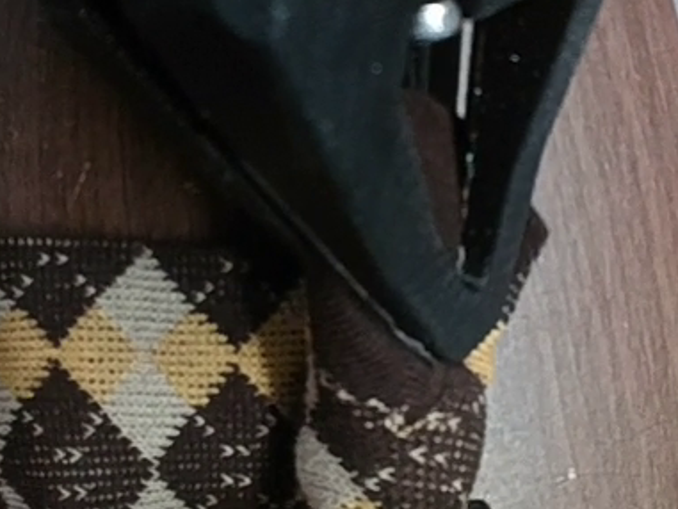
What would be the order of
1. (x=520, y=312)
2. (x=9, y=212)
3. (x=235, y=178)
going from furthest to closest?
1. (x=520, y=312)
2. (x=9, y=212)
3. (x=235, y=178)

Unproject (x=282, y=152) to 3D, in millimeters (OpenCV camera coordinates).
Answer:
(-5, -9, 53)

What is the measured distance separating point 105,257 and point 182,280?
0.046 ft

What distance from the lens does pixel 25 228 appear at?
101 mm

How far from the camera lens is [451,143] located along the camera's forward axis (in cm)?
8.8

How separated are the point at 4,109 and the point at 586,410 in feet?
0.448

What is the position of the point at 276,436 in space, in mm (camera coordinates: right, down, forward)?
(-11, 32, 103)

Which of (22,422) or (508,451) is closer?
(22,422)

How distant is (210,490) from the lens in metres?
0.099

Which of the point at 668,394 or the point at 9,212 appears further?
the point at 668,394

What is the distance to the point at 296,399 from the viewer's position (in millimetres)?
104

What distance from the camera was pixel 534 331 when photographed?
0.122 m

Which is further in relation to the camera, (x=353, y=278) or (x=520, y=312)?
(x=520, y=312)

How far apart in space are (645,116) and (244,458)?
4.67 inches

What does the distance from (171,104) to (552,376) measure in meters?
0.096

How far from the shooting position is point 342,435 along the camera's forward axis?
8.5cm

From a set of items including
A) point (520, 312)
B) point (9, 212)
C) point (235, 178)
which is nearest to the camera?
point (235, 178)

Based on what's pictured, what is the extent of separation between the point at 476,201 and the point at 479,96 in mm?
16

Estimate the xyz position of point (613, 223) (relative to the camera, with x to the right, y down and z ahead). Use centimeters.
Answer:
(6.3, -0.7, 12.7)

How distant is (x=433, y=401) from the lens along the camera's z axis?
0.086 m

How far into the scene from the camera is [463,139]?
0.285 ft

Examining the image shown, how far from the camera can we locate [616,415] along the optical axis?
0.413 ft

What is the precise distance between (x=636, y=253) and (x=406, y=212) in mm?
90
